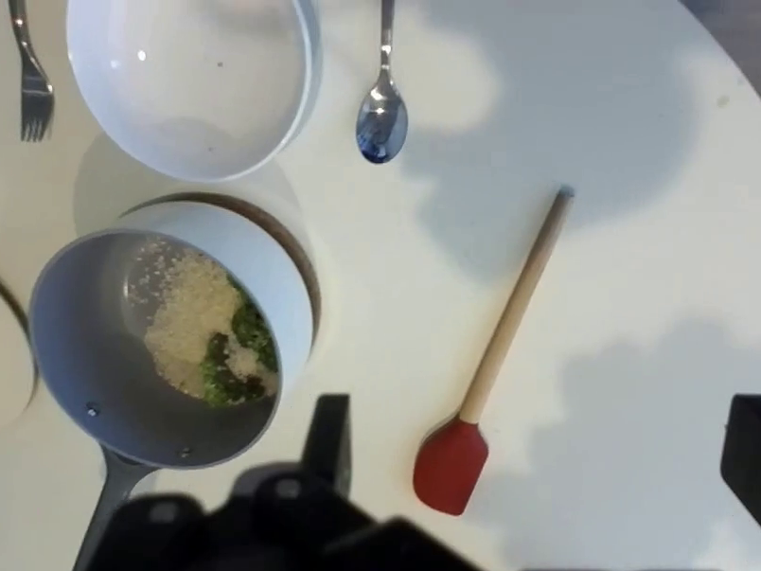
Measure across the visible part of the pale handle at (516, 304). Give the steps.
True size ≈ 22.1 cm
Edge pixels: (466, 421), (567, 187)
Size in the image = √((567 − 466)² + (421 − 187)²) = 255 px
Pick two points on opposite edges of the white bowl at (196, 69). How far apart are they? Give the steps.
True size ≈ 17.6 cm
Edge pixels: (80, 90), (315, 90)
Size in the image = 315 − 80 = 235 px
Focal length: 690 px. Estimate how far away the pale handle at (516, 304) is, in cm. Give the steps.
Distance = focal length × true size / size in the image = 690 × 22.1 / 255 = 59.8 cm
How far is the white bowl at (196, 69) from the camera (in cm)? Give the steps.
Distance = focal length × true size / size in the image = 690 × 17.6 / 235 = 51.7 cm
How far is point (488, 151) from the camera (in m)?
0.54
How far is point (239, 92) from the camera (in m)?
0.53
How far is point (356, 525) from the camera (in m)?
0.10
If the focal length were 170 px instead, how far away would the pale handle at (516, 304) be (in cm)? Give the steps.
Distance = focal length × true size / size in the image = 170 × 22.1 / 255 = 14.7 cm
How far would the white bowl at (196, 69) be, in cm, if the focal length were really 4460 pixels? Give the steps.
Distance = focal length × true size / size in the image = 4460 × 17.6 / 235 = 334.0 cm
